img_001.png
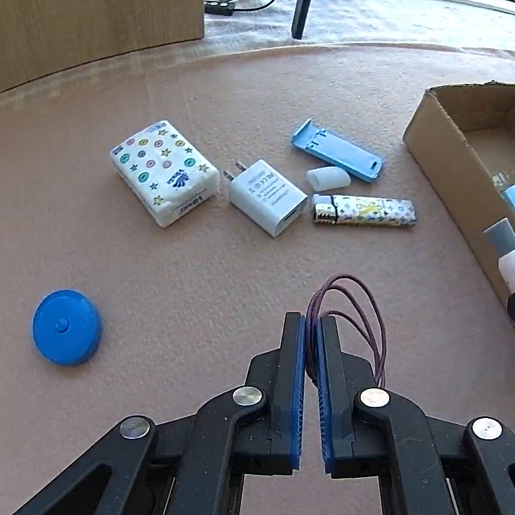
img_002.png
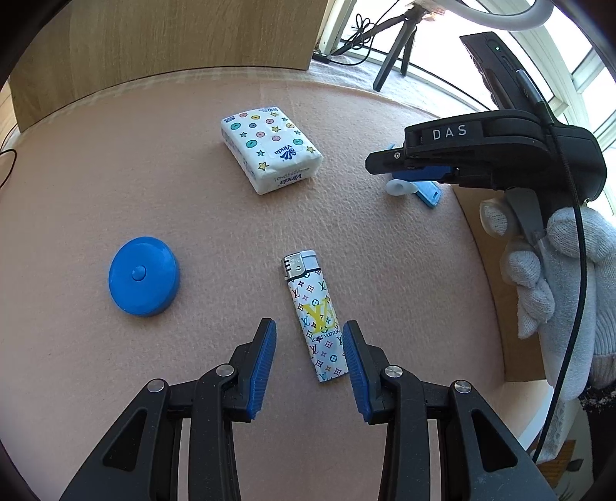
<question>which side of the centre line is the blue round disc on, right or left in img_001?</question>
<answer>left</answer>
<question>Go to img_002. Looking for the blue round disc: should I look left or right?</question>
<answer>left</answer>
